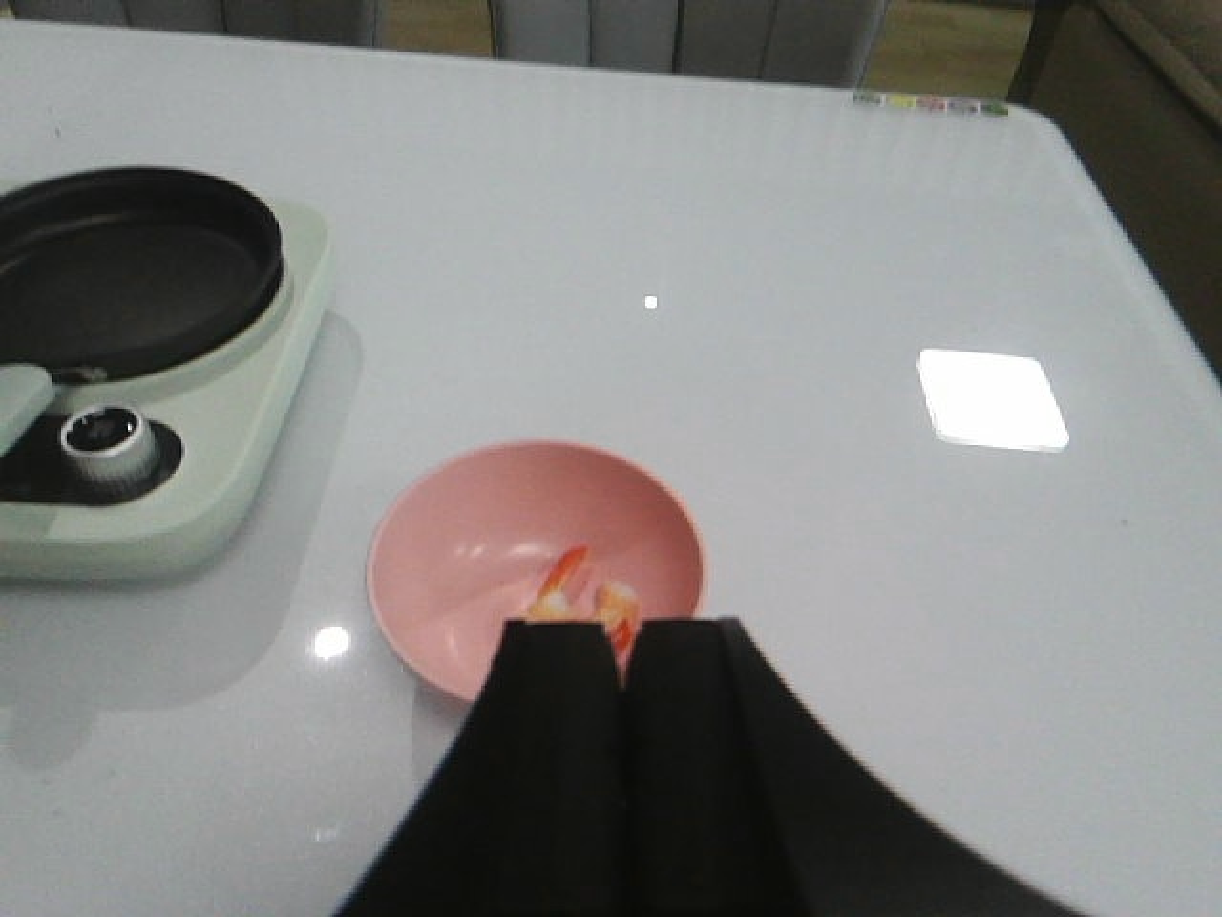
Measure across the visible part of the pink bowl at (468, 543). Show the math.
True size ≈ 13.2 cm
Edges: (375, 612), (674, 498)
Size in the image = sqrt((674 - 375)^2 + (612 - 498)^2) = 320 px
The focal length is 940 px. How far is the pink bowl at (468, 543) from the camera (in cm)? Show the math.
Depth = focal length * true size / size in the image = 940 * 13.2 / 320 = 38.8 cm
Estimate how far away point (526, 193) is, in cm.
67.3
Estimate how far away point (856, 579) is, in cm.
44.8
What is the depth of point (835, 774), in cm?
8.3
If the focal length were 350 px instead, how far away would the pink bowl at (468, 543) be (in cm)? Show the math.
Depth = focal length * true size / size in the image = 350 * 13.2 / 320 = 14.4 cm
